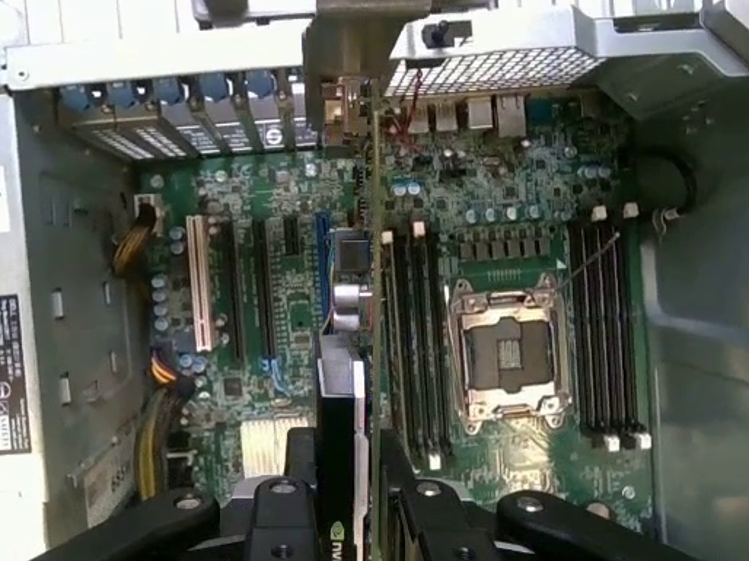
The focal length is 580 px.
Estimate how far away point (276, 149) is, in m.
0.366
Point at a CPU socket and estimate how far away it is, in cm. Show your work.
Location: (507, 332)
Opposite edges: (505, 290), (513, 416)
Size in the image = √((513 - 505)² + (416 - 290)²) = 126 px
True size ≈ 8.2 cm
Depth = focal length × true size / size in the image = 580 × 8.2 / 126 = 37.7 cm
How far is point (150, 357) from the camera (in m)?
0.375
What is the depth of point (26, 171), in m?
0.235
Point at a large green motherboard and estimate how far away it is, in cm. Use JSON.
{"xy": [497, 198], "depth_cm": 37.2}
